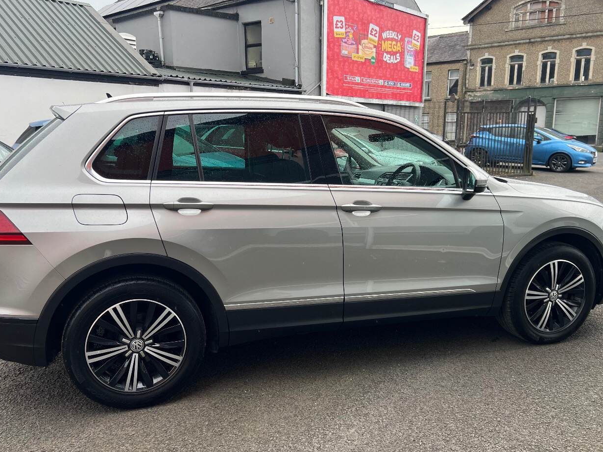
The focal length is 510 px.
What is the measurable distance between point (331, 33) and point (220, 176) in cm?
1768

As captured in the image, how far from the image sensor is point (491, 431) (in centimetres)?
280

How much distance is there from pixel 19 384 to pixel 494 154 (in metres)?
15.0

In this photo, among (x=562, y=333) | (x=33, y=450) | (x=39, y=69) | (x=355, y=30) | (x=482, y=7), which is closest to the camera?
(x=33, y=450)

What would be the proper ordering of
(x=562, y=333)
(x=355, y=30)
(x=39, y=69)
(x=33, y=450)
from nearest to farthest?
(x=33, y=450)
(x=562, y=333)
(x=39, y=69)
(x=355, y=30)

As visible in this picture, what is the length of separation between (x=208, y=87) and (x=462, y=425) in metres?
14.5

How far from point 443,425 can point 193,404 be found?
147 cm

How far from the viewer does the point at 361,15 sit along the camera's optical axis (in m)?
20.2

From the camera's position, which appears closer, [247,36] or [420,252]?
[420,252]

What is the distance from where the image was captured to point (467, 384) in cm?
333

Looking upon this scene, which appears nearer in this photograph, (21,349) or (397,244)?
(21,349)

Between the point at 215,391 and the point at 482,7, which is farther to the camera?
the point at 482,7

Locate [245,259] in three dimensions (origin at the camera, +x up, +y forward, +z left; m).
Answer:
(-0.20, 3.10, 0.34)

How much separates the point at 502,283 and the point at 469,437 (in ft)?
4.41

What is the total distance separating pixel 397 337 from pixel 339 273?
1116mm

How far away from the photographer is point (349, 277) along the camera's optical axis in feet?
11.0

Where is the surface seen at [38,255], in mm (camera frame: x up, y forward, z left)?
(-159, 2773, 1425)

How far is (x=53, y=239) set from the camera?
110 inches

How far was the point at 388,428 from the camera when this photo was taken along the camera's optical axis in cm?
283

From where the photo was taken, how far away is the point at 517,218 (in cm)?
370

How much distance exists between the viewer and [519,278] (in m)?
3.76

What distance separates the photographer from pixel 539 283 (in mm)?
3853

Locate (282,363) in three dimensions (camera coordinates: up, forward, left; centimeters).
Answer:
(-99, 366, 13)
